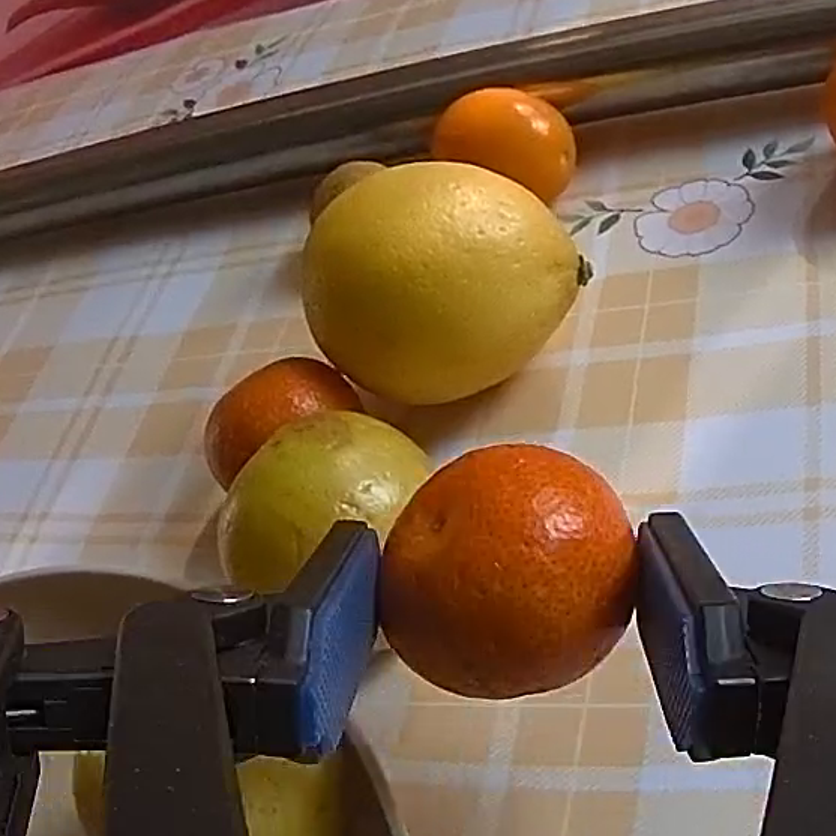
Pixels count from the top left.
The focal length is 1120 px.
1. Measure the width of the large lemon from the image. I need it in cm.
The width of the large lemon is 5.7 centimetres.
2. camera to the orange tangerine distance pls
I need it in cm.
The camera is separated from the orange tangerine by 12.7 centimetres.
